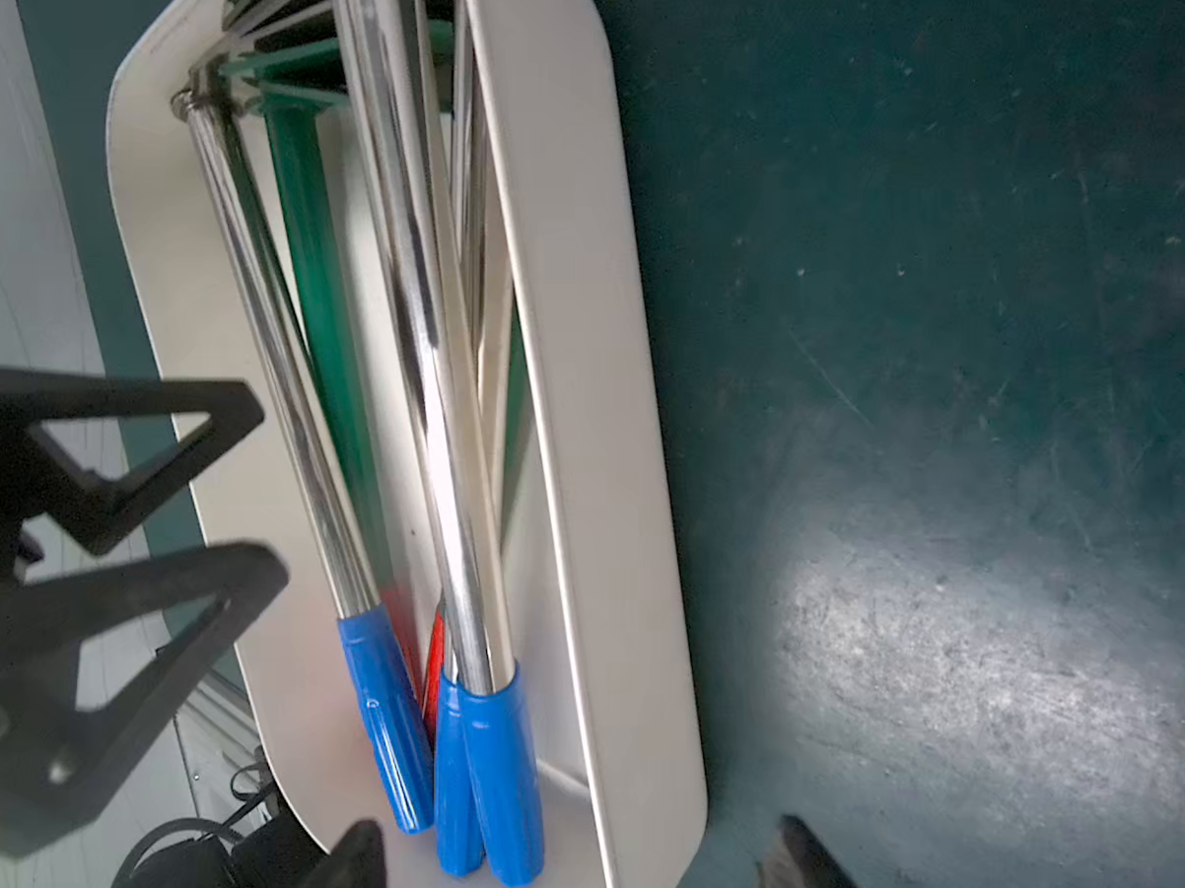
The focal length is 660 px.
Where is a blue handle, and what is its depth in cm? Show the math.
Pixel: (376, 662)
Edges: (360, 614), (424, 829)
Apparent span = √((424 - 360)² + (829 - 614)²) = 224 px
Actual span ≈ 11.0 cm
Distance = focal length × actual span / apparent span = 660 × 11.0 / 224 = 32.4 cm
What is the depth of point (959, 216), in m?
0.179
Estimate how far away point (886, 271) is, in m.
0.193
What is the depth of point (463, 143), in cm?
19.6
